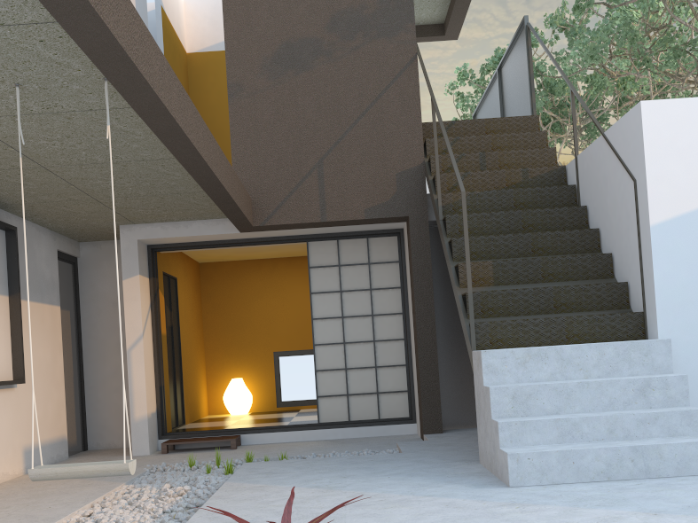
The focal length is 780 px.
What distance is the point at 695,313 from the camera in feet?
16.2

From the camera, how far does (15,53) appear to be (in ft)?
11.2

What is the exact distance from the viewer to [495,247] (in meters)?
5.92

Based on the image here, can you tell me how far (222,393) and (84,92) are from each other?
6.99 meters

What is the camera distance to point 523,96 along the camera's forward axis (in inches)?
322

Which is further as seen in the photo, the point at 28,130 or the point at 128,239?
the point at 128,239

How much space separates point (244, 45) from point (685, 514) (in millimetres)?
5653

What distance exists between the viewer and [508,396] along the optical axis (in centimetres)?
451

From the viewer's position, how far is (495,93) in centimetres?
959

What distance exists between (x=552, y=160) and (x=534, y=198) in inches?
27.8

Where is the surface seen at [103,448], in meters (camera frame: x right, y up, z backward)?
(-2.57, -1.96, -8.02)

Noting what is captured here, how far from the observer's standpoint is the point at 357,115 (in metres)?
7.28

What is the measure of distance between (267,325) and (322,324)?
9.26ft

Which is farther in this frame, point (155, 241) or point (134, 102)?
point (155, 241)

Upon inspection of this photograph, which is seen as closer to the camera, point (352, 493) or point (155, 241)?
point (352, 493)

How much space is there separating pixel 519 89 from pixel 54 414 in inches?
223

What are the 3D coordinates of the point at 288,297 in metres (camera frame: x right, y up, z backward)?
(-0.81, -0.49, -10.56)

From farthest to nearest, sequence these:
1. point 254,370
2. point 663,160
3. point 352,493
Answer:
point 254,370, point 663,160, point 352,493

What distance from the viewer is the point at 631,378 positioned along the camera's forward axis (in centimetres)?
453

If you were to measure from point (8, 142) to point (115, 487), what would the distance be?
2378 millimetres

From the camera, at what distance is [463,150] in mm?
7260

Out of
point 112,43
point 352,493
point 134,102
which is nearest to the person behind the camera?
point 112,43

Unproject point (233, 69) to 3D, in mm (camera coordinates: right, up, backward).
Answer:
(-1053, 1740, -7328)
